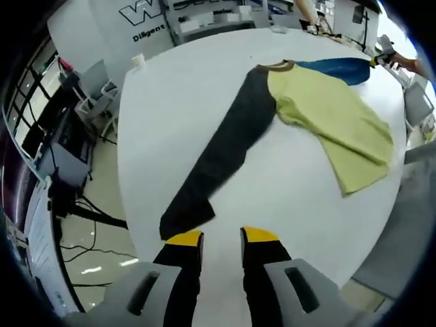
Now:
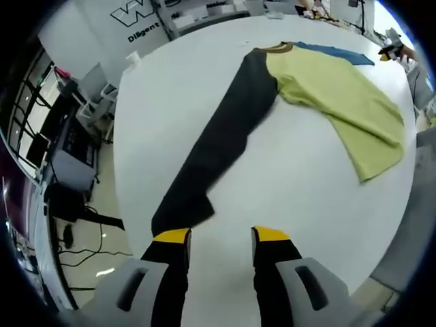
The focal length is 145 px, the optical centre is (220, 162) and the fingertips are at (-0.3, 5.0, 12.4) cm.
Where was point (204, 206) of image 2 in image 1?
[206, 210]
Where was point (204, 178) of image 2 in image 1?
[207, 185]
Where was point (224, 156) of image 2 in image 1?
[225, 167]
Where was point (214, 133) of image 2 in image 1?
[218, 146]
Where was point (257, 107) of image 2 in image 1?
[256, 124]
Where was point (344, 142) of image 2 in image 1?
[331, 160]
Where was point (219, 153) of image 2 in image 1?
[221, 164]
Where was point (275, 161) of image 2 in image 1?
[269, 174]
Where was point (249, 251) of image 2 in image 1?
[238, 251]
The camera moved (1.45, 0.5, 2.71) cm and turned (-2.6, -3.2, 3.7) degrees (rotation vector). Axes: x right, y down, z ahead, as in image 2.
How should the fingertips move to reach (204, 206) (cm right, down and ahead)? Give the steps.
Match in image 1: (206, 210)
Lens distortion: small
Without the rotation = (206, 210) rotated by (2.6, 3.2, -3.7) degrees = (217, 203)
Parallax in x = 217 - 204 = 13 px
Pixels from centre = 217 - 220 = -3 px
Depth = (focal length * move right - pixels from centre * move ahead) / parallax = (145 * 1.45 - (-3) * 2.71) / 13 = (210.25 - (-8.13)) / 13 = 218.38 / 13 = 16.8 cm
Right of the camera ~ -2.0 cm
Down from the camera ~ 5.2 cm
From the fingertips = (right, down, depth) - fingertips = (-2.0, 5.2, 16.8) - (-0.3, 5.0, 12.4) = (-1.7, 0.2, 4.4) cm
Would the fingertips close on that exact spot? no
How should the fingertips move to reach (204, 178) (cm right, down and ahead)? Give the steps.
Match in image 1: (207, 185)
Lens distortion: too large to triangulate
Depth ~ 16.9 cm
Right of the camera = (x - centre x) * depth / focal length = (204 - 220) * 16.9 / 145 = -1.9 cm
Down from the camera = (y - centre y) * depth / focal length = (178 - 162) * 16.9 / 145 = 1.9 cm
From the fingertips = (right, down, depth) - fingertips = (-1.9, 1.9, 16.9) - (-0.3, 5.0, 12.4) = (-1.6, -3.1, 4.5) cm
Would the fingertips close on that exact spot? no
